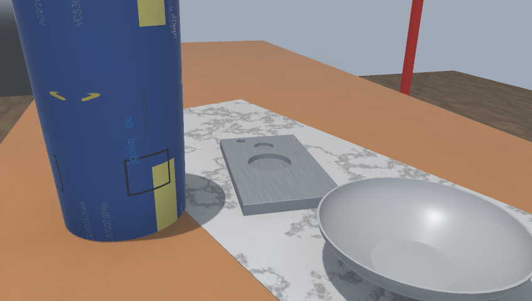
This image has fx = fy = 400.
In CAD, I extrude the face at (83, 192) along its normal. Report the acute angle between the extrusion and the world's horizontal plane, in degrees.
2°.
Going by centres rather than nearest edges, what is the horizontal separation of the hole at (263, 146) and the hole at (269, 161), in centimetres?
4 centimetres.
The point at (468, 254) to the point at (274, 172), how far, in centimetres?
17 centimetres.
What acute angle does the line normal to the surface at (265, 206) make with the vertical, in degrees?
89°.
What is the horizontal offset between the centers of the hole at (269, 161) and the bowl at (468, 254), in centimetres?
17 centimetres.
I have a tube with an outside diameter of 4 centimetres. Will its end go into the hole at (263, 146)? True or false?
False.
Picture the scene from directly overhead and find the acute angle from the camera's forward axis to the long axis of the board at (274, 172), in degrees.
13°.
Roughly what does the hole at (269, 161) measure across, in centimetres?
4 centimetres.
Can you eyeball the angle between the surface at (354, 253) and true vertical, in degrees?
60°.
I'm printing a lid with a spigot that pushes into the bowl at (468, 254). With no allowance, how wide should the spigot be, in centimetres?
12 centimetres.
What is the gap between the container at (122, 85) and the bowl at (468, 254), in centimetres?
11 centimetres.
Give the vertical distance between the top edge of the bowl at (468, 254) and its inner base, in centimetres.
3 centimetres.
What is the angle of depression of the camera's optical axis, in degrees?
22°.
